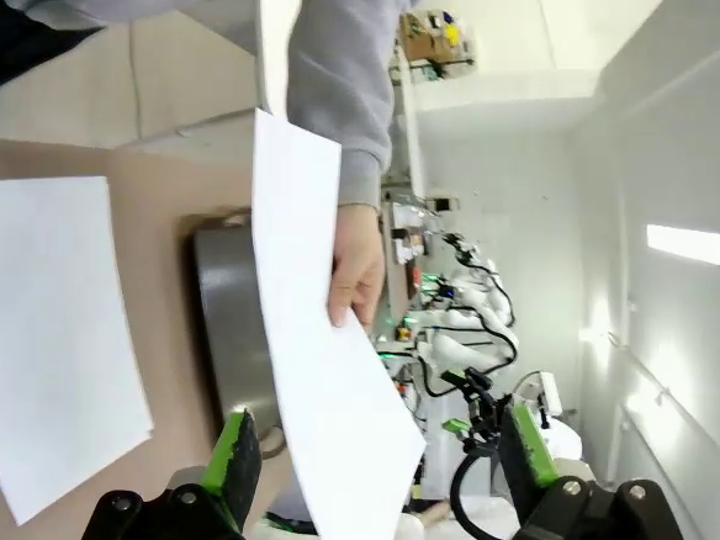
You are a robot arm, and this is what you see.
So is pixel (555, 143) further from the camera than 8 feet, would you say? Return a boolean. True
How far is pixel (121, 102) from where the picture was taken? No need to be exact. 5 feet.
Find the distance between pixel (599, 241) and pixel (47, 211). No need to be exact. 16 feet.
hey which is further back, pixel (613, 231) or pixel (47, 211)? Pixel (613, 231).
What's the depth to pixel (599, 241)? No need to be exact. 14 feet.
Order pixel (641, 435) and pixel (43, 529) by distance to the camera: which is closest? Pixel (43, 529).
